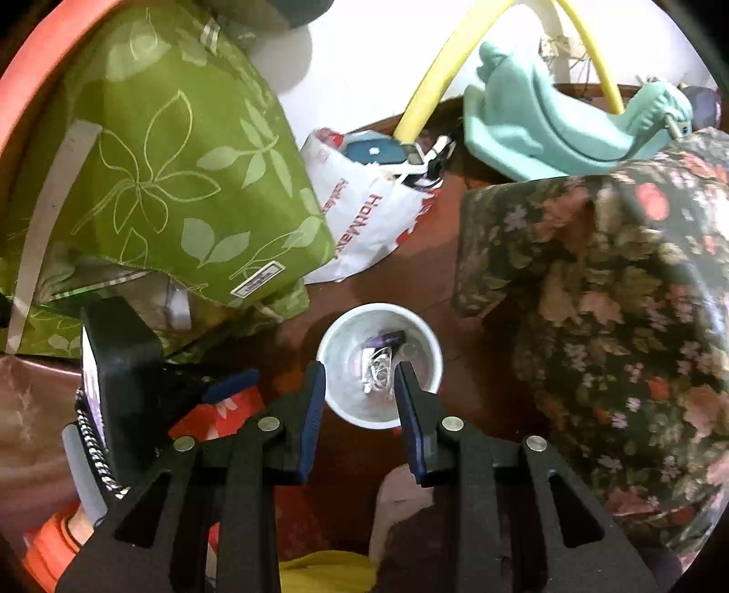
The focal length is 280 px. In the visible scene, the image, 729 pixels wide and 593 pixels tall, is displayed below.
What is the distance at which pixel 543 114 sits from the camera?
0.39 meters

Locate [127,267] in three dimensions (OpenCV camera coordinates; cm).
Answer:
(-18.3, -2.8, 16.9)

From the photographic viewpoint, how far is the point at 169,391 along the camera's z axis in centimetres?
16.6

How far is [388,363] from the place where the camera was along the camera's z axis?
1.795 ft

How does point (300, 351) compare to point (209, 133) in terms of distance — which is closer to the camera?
point (209, 133)

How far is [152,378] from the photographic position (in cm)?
7.9

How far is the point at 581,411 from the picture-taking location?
17.9 cm

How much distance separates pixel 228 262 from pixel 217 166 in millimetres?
96

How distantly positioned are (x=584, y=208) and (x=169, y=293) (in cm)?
40.2

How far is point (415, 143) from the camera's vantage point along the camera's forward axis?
0.65 meters

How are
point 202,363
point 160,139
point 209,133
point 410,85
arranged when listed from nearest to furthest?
1. point 160,139
2. point 209,133
3. point 410,85
4. point 202,363

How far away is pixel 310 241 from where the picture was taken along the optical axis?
0.859ft

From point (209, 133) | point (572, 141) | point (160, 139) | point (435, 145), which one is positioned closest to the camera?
point (160, 139)

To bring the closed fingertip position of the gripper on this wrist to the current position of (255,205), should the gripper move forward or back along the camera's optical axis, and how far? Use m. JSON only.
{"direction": "forward", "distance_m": 0.061}

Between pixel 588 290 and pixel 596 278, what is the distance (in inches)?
0.54

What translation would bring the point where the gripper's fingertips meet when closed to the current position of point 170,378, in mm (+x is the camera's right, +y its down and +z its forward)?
(-148, 24, 52)

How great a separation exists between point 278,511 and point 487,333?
1.852 feet

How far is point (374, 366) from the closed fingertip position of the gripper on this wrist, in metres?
0.44

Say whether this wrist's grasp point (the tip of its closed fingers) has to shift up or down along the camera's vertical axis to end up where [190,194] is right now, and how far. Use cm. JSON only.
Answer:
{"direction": "up", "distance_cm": 10.6}

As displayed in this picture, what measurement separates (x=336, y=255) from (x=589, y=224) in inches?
19.05

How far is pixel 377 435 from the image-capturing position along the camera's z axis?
549mm

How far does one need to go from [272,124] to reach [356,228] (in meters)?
0.30

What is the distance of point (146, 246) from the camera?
164 mm

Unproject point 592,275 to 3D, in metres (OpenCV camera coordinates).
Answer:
(0.157, -0.017, 0.136)

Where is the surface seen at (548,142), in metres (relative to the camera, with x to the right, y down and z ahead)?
(0.428, -0.354, 0.440)

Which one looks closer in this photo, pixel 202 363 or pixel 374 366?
pixel 374 366
